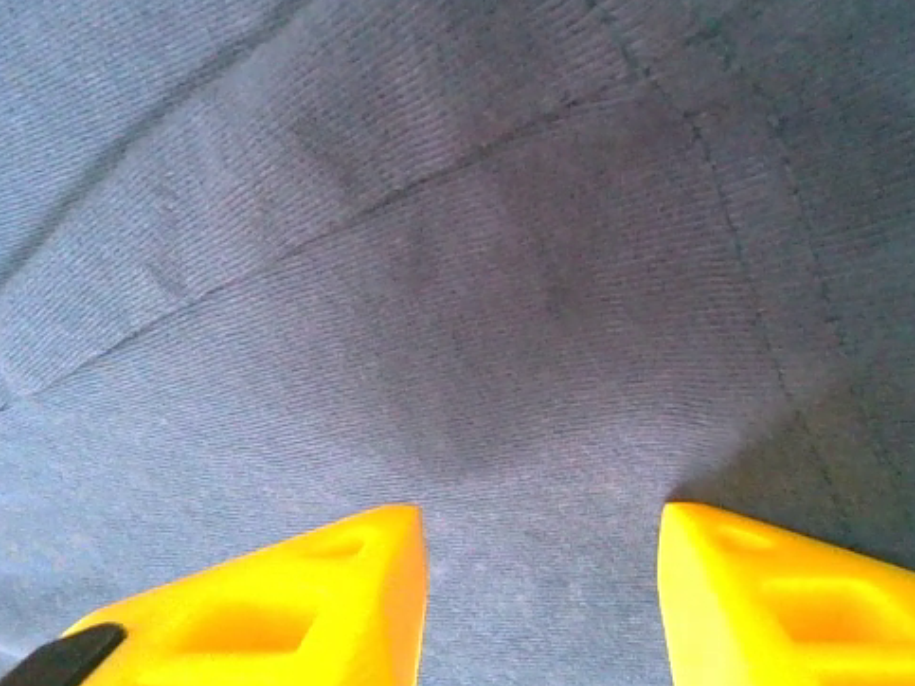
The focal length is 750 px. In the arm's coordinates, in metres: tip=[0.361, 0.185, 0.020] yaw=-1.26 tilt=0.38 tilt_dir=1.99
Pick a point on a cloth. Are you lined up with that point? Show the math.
Cloth: at (501, 184)
Spot straight below the gripper: (564, 491)
Error right in the image ≈ -0.007 m
Error up in the image ≈ 0.045 m
Image right, in the arm's axes = (cos(yaw), sin(yaw)) = (cos(-1.26), sin(-1.26)) = (0.306, -0.952)
Image up, in the arm's axes = (-sin(yaw), cos(yaw)) = (0.952, 0.306)
Move = error right · image right + error up · image up = -0.007 · (0.306, -0.952) + 0.045 · (0.952, 0.306) = (0.041, 0.020) m
New position = tip + move = (0.361, 0.185) + (0.041, 0.020) = (0.402, 0.205) m
Distance to move = √(0.041² + 0.020²) = 0.046 m
Lined up (within 0.02 m)? 0.046 ≥ 0.02, so no
